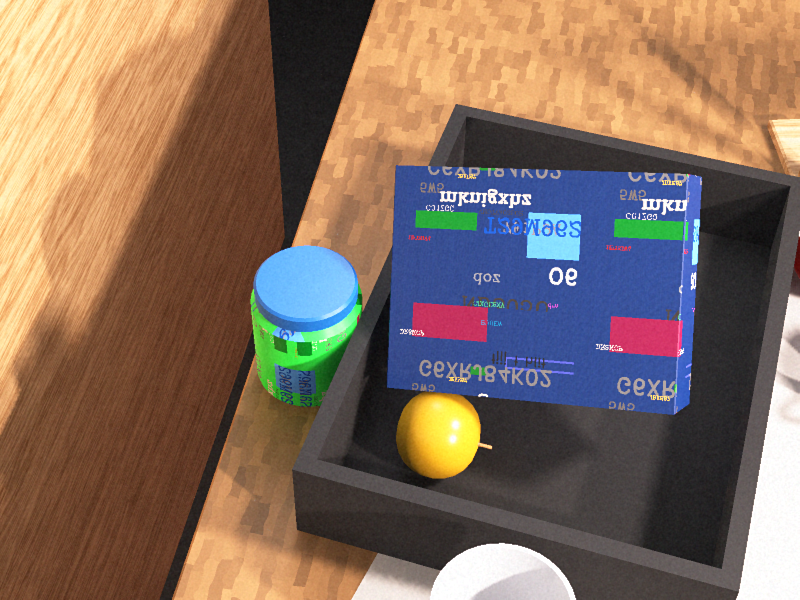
Input: I'm checking: the jar at 303,321 further than 80 cm from the camera? Yes or no?
Output: Yes.
Input: What's the camera depth reading for the box at 545,285 (cm)?
Output: Its depth is about 93.2 cm.
Input: Ranking the spot at pixel 226,413 and the spot at pixel 796,267 by distance from the camera, which comes out farther?
Output: The spot at pixel 226,413 sits farther back.
Input: What distance is the spot at pixel 763,464 from the camera at (cm)?
Output: Its depth is about 101.2 cm.
Input: Is the spot at pixel 243,516 less than 67 cm out from the lens? Yes or no?
Output: No.
Input: Estimate depth: the spot at pixel 393,535. [cm]
Output: 93.3 cm, roughly.
Input: Quick one: depth of the spot at pixel 576,263 (cm)?
Output: Its depth is about 92.3 cm.
